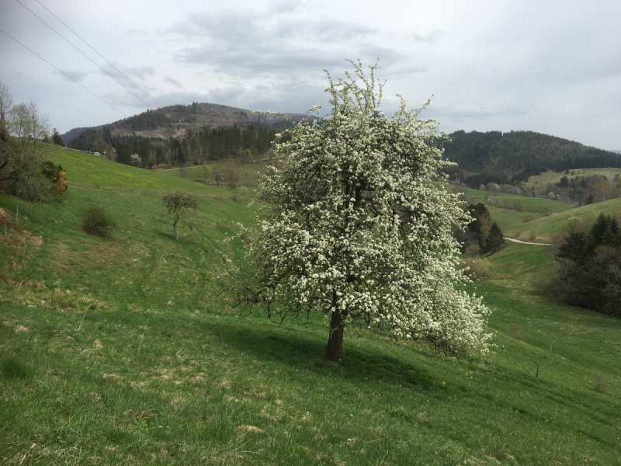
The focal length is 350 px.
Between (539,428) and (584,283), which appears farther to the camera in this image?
(584,283)

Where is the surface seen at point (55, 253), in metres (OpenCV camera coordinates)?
(-22.52, 1.82, 30.98)

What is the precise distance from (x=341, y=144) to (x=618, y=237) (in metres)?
86.6

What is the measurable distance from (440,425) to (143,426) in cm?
1070

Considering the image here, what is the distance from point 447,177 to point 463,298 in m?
6.53

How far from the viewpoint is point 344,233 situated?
17.0 m

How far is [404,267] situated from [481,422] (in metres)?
7.14

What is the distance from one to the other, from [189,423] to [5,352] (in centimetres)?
577

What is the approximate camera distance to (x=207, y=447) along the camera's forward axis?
6496 mm

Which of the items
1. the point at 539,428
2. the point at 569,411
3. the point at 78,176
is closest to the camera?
the point at 539,428

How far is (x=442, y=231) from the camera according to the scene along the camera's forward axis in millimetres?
18203

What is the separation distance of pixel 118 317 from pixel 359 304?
46.0 ft

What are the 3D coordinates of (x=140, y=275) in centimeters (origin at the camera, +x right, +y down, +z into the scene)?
(-1668, 416, 3450)

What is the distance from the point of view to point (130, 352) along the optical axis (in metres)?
13.1

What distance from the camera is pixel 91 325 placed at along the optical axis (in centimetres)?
1587

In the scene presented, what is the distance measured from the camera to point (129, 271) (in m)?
34.1

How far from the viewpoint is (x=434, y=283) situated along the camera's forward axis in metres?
17.5

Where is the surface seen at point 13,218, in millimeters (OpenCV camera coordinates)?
(-27689, -1339, 32719)

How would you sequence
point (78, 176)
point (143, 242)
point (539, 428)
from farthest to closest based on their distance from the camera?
point (78, 176) > point (143, 242) > point (539, 428)

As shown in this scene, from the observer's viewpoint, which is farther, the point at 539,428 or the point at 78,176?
the point at 78,176

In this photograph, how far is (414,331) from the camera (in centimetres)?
1639

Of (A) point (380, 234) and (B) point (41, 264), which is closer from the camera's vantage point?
(A) point (380, 234)

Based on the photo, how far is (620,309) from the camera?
6762 cm
